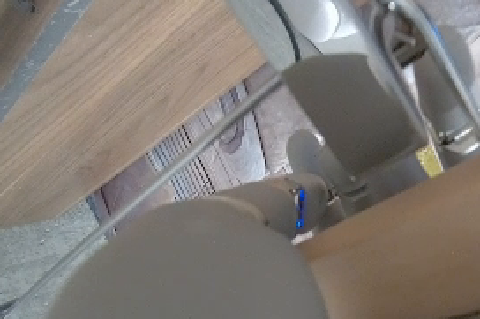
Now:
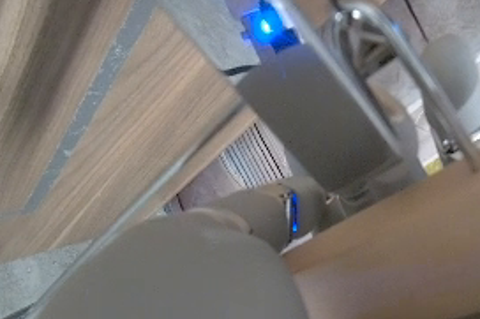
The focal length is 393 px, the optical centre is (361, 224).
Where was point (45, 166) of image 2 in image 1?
out of view
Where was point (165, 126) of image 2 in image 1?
[84, 127]
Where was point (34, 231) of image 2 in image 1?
out of view
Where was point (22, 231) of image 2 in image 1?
out of view
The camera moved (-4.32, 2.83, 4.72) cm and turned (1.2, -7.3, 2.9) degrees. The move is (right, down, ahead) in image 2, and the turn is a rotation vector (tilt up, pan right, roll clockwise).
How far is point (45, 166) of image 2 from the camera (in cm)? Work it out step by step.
Match in image 1: out of view, so can't triangulate
Estimated depth ≈ 45.4 cm
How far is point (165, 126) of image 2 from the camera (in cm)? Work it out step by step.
Match in image 1: (84, 127)
Lens distortion: small, but non-square pixels can throw off triangulation
Estimated depth ≈ 49.8 cm
